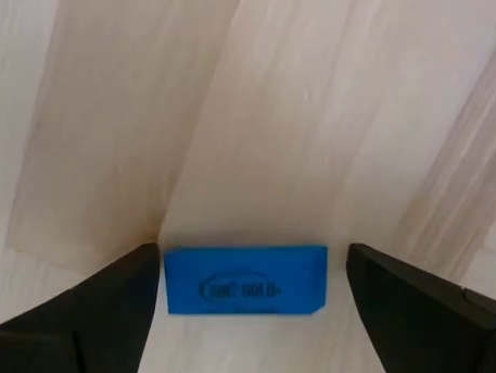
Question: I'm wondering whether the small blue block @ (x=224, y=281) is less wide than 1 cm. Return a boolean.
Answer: false

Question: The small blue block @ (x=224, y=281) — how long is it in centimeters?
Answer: ~4.9 cm

